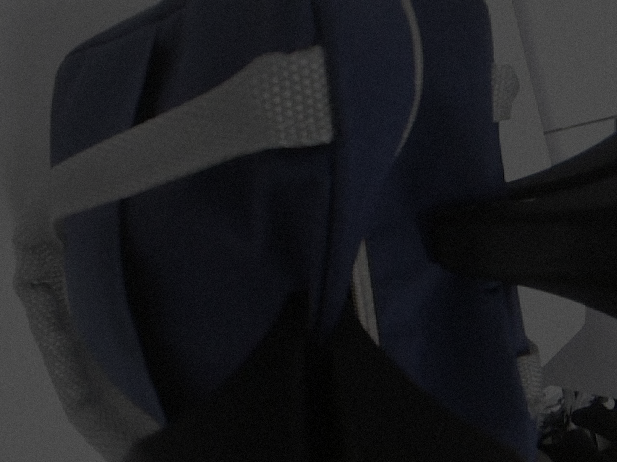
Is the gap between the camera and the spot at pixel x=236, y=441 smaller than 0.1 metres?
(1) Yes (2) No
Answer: (1)
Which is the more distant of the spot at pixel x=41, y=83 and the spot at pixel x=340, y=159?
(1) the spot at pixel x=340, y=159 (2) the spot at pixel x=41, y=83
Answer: (2)
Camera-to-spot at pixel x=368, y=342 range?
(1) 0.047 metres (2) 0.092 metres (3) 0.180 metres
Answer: (2)
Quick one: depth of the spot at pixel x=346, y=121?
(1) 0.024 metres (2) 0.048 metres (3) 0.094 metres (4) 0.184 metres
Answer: (3)
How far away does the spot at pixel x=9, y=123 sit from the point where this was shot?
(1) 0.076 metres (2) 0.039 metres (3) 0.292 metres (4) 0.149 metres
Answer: (3)
